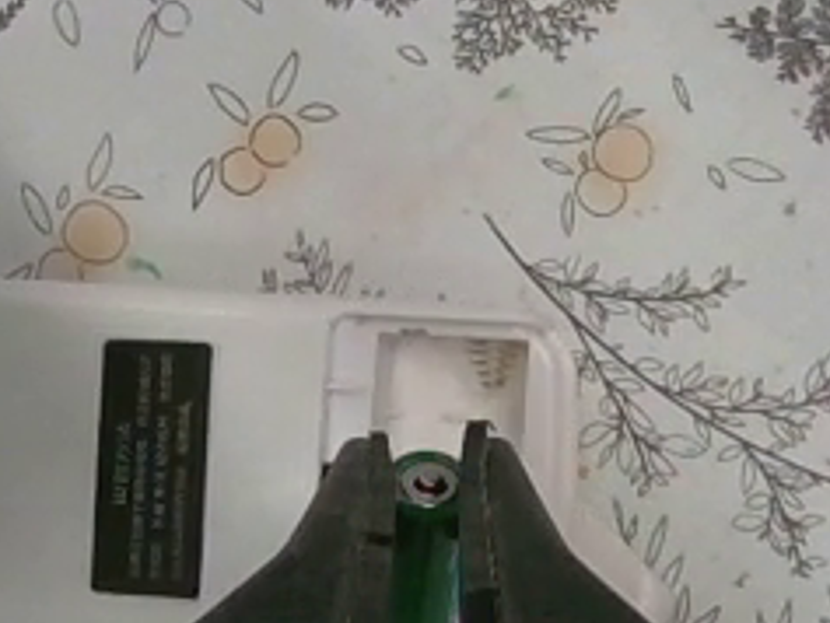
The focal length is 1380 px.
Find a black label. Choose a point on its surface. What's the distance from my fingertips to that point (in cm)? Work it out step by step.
Where the fingertips would meet: at (433, 472), depth ≈ 14.9 cm
Black label: at (152, 383), depth ≈ 20.2 cm
Forward = object depth − fingertip depth = 20.2 − 14.9 = 5.3 cm
Right of the fingertips ≈ -4.2 cm
Down from the fingertips ≈ -0.6 cm
Total distance = √(forward² + right² + down²) = √(5.3² + (-4.2)² + (-0.6)²) = 6.8 cm
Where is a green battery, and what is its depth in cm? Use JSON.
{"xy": [425, 544], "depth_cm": 12.9}
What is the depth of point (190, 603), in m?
0.197
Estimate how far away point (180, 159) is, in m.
0.246
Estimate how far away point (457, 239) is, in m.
0.233
